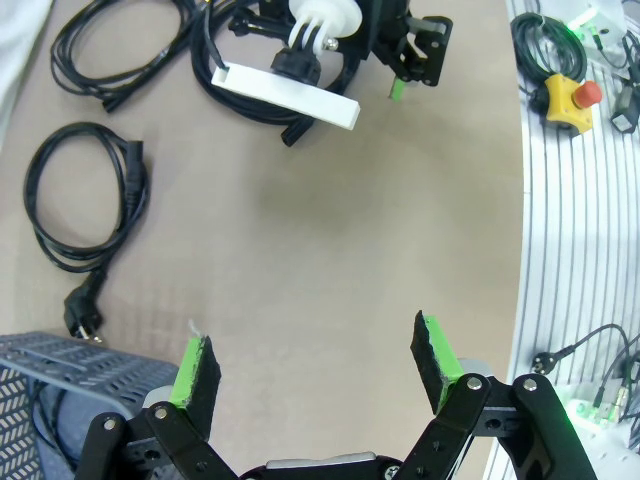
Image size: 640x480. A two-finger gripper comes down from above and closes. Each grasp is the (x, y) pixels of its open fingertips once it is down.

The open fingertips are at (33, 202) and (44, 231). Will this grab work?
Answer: No

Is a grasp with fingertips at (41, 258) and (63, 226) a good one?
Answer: Yes

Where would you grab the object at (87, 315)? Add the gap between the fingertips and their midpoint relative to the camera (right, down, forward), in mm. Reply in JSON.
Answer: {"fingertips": [[60, 277], [67, 230]], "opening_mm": 48, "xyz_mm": [-259, 9, 302]}

